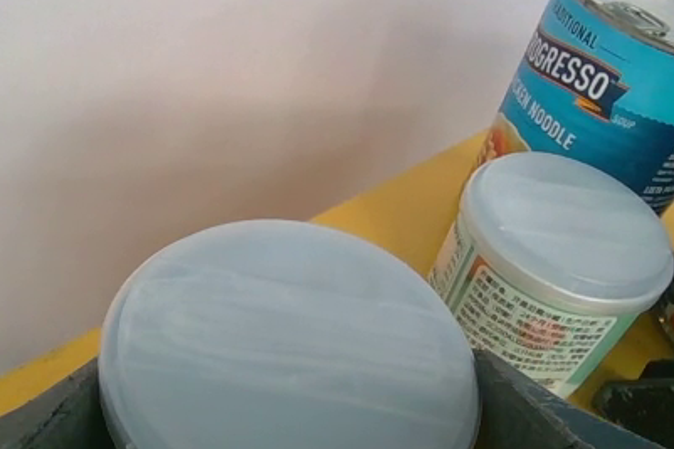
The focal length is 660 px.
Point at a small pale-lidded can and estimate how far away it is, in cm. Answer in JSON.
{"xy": [555, 254], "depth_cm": 19.3}
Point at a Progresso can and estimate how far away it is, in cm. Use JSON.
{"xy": [644, 61], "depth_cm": 21.6}
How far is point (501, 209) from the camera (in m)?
0.201
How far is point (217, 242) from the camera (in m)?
0.141
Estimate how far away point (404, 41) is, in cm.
41.6
